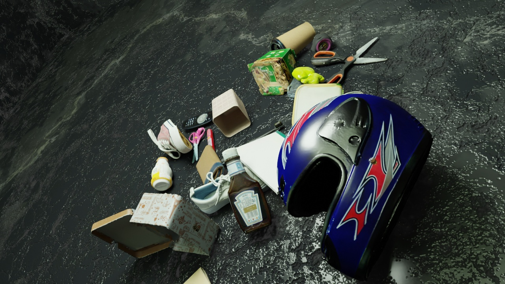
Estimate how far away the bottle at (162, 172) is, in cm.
111.0
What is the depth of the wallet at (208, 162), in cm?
101.5
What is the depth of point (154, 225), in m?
0.830
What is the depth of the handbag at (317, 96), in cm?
91.3
